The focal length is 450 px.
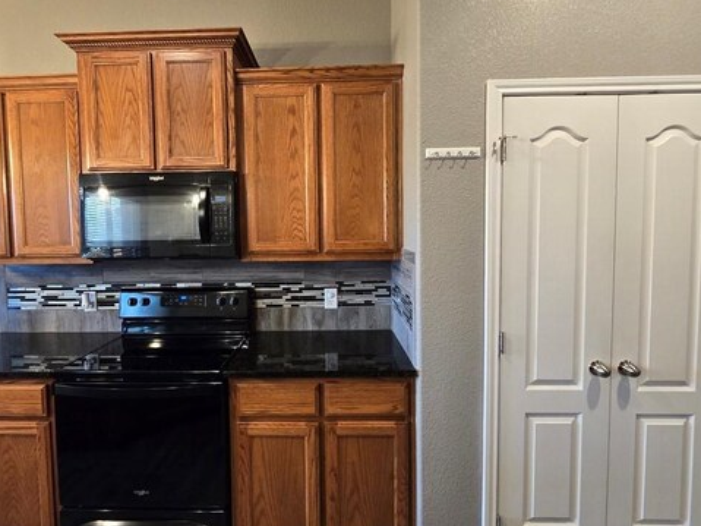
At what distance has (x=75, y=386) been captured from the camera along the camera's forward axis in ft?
6.24

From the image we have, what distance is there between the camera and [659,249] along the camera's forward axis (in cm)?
195

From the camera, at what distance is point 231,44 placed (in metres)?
2.12

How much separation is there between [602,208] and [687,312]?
22.2 inches

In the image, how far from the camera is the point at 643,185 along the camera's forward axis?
1.92m

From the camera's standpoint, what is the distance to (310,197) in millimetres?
2276

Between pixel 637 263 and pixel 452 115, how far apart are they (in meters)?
0.97

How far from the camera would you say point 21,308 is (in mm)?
2600

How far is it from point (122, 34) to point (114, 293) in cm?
142

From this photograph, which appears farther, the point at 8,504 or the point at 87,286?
the point at 87,286

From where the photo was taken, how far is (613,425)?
2002mm

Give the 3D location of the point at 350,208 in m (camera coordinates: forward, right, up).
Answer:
(2.29, -0.01, 0.28)

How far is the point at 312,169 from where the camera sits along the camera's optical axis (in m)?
2.26

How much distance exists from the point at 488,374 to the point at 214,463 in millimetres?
1237

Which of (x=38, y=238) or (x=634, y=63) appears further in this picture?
(x=38, y=238)

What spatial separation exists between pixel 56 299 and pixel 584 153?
2.89 metres

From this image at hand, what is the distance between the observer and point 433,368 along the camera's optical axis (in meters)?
1.95

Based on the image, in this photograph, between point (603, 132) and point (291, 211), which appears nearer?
point (603, 132)

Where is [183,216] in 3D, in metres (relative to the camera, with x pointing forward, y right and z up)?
(2.17, -0.83, 0.23)

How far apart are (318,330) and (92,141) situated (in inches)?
61.5

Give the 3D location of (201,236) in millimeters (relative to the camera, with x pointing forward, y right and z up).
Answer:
(2173, -740, 131)
